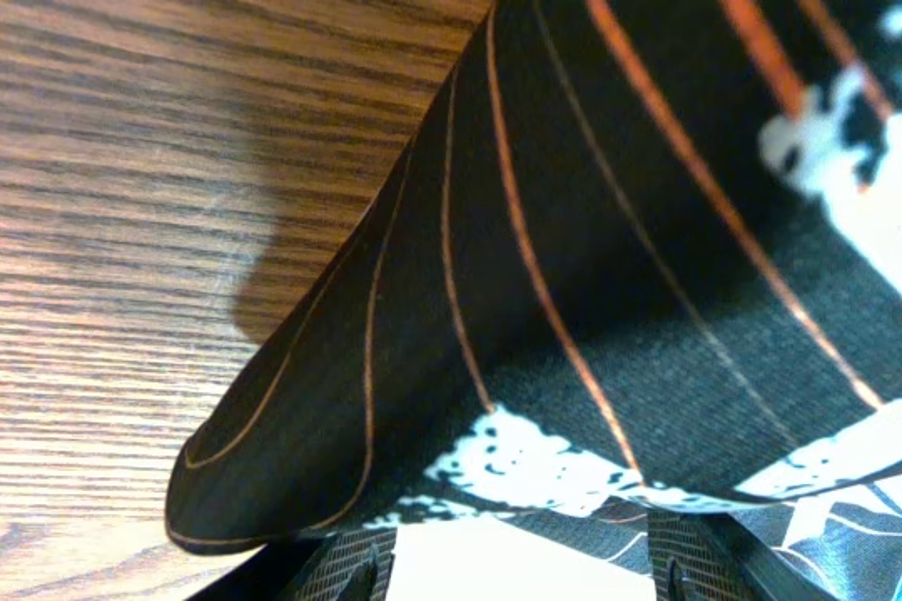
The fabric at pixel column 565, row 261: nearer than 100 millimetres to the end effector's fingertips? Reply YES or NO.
YES
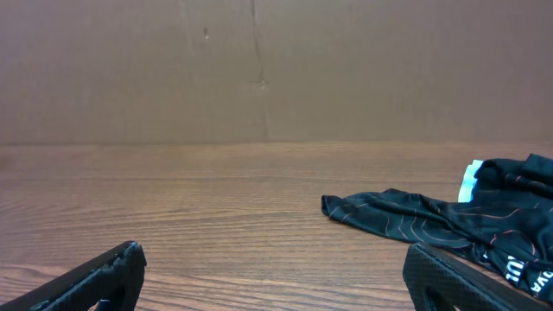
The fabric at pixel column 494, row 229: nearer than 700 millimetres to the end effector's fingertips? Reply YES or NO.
YES
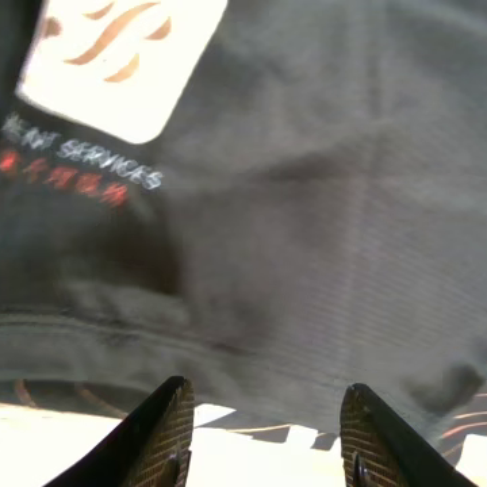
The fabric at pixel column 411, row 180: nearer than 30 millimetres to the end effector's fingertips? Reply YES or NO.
NO
